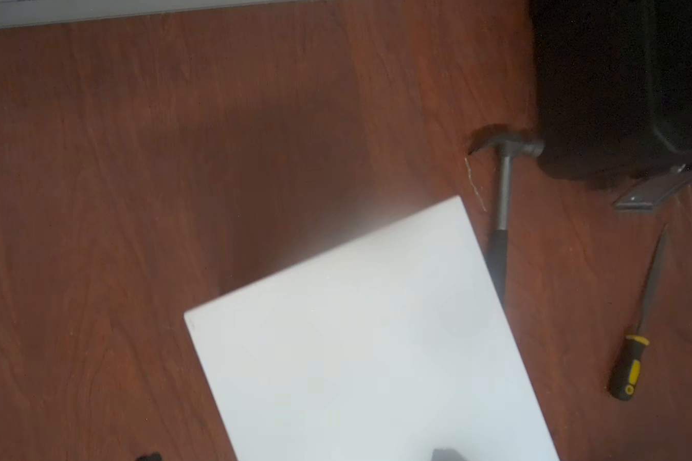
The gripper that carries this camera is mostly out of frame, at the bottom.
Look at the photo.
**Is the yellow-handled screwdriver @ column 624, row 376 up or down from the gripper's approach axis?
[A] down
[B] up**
A

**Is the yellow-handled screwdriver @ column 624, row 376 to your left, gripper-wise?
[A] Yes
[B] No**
B

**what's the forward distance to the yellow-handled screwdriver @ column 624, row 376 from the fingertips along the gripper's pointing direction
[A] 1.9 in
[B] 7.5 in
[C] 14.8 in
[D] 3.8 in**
B

